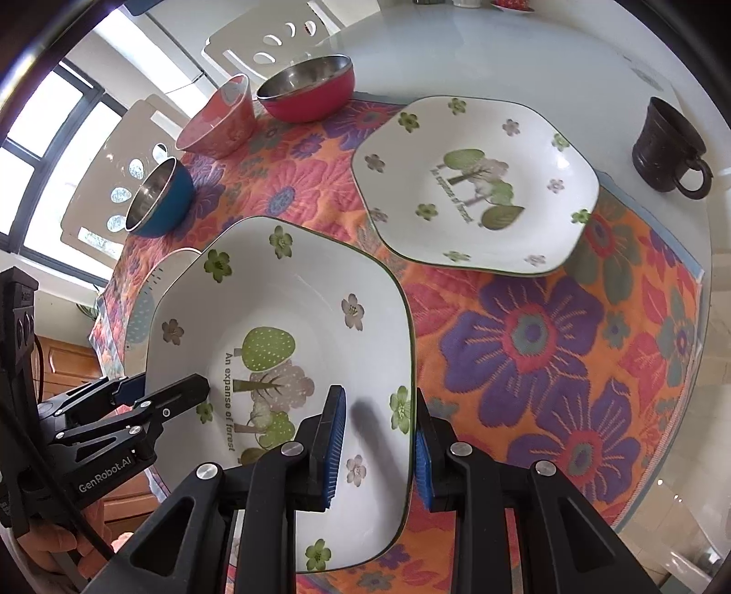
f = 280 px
Input: As seen in the photo, which lies farther from the camera: pixel (523, 210) or pixel (284, 434)?
Output: Pixel (523, 210)
Input: As seen in the photo, which lies farther from the camera: pixel (178, 129) or pixel (549, 162)?
Output: Pixel (178, 129)
Input: As seen in the photo, which lies farther from the camera: pixel (476, 277) or pixel (200, 275)?
Output: Pixel (476, 277)
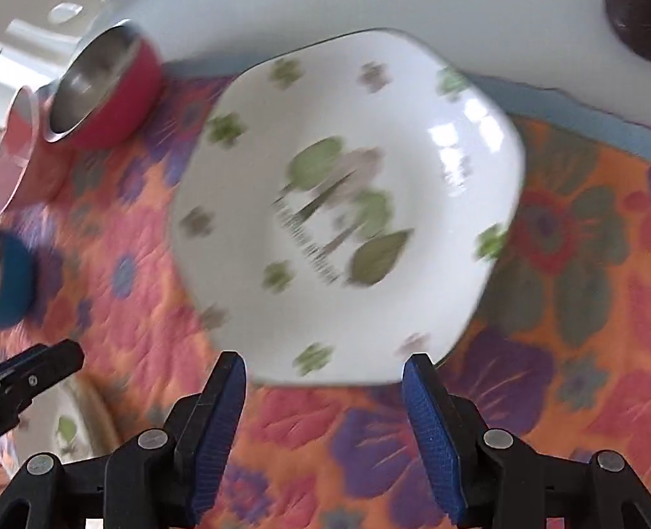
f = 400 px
Input: As seen in the photo, which lies farther from the camera: pixel (129, 193) or pixel (635, 89)?
Output: Pixel (129, 193)
Input: As seen in the photo, which lies farther from the camera: pixel (246, 181) or pixel (447, 55)?
Output: Pixel (246, 181)
Input: As seen in the photo, which lies farther from the camera: pixel (152, 223) or pixel (397, 334)?
Output: Pixel (152, 223)
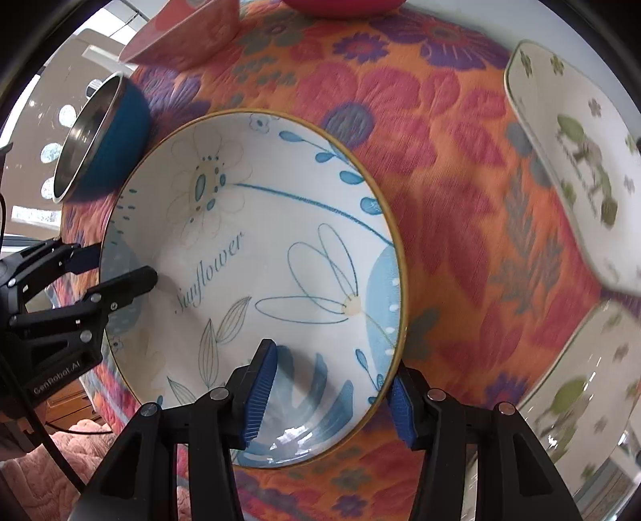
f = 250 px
Input: As seen in the photo, which lies farther from the camera: pixel (166, 190) or pixel (358, 238)?
Output: Pixel (166, 190)
Input: As seen in the photo, which lies farther from the camera: pixel (175, 392) or pixel (309, 412)?
Output: Pixel (175, 392)
